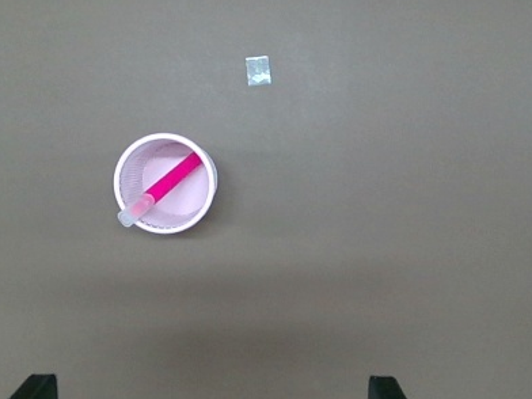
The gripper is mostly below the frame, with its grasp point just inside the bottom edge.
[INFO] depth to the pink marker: 509 millimeters
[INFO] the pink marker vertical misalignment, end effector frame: Up by 45 millimeters
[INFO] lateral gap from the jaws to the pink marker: Left by 59 millimeters
